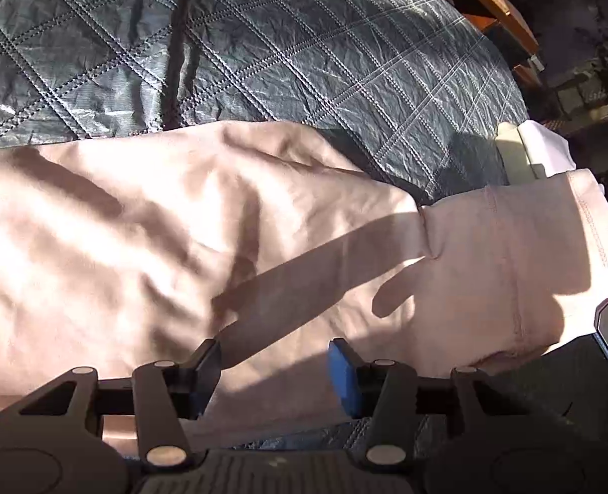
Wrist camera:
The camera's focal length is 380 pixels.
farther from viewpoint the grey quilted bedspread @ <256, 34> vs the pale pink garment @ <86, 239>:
the grey quilted bedspread
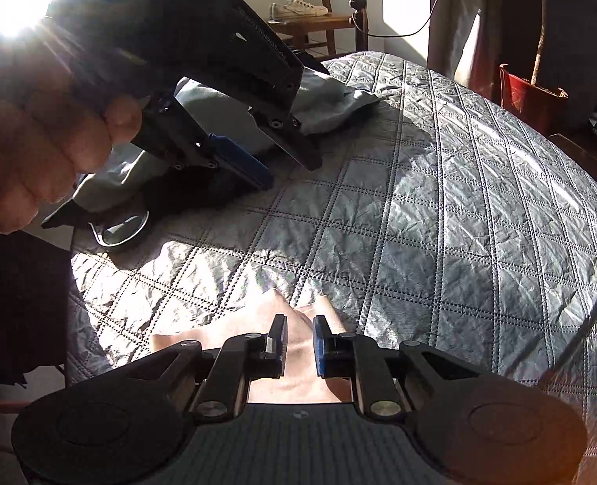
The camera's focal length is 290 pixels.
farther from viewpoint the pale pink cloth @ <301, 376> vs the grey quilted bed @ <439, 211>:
the grey quilted bed
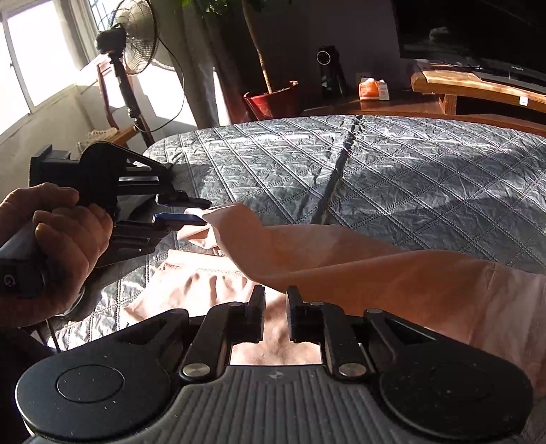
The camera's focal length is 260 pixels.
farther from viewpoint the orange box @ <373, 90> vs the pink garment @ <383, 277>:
the orange box
